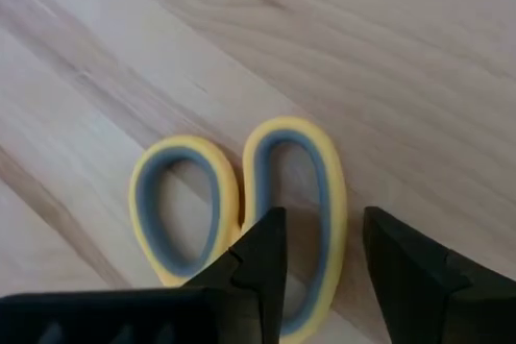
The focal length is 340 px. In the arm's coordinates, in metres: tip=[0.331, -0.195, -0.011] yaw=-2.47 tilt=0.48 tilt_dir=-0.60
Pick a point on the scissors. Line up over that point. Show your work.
Scissors: pixel (251, 190)
Going straight down, the gripper lands at: (325, 218)
Error right in the image: about -0.022 m
Error up in the image: about 0.010 m
Image right, in the arm's axes = (cos(yaw), sin(yaw)) = (cos(-2.47), sin(-2.47)) = (-0.783, -0.622)
Image up, in the arm's axes = (-sin(yaw), cos(yaw)) = (0.622, -0.783)
Move = error right * image right + error up * image up = -0.022 * (-0.783, -0.622) + 0.010 * (0.622, -0.783) = (0.023, 0.006) m
Goal = tip + move = (0.331, -0.195) + (0.023, 0.006) = (0.354, -0.189) m
Length of the move = sqrt(0.023^2 + 0.006^2) = 0.024 m
Lined up to begin with (within 0.02 m)? 0.024 >= 0.02, so no
